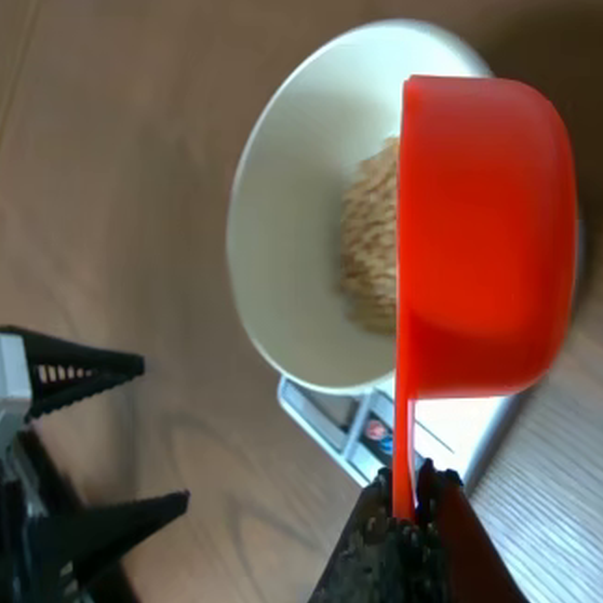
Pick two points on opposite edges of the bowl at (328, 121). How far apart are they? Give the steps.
Physical span: about 16.9 cm
Edge pixels: (281, 372), (397, 20)
Span in the image = sqrt((397 - 281)^2 + (372 - 20)^2) = 371 px
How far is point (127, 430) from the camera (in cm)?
56.6
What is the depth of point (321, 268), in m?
0.351
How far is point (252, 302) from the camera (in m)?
0.317
